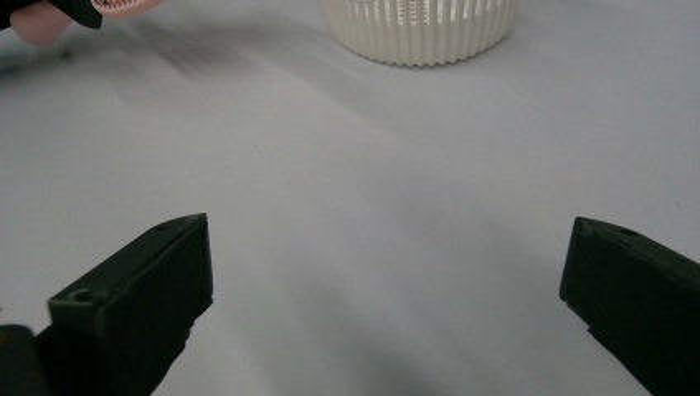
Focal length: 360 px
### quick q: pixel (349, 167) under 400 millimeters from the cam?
yes

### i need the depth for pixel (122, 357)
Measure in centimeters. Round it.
around 6 centimeters

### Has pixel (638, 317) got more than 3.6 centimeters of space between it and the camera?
yes

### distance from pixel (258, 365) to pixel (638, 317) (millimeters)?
around 124 millimeters

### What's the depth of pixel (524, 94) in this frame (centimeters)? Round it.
around 21 centimeters

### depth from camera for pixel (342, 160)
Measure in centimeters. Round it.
around 20 centimeters

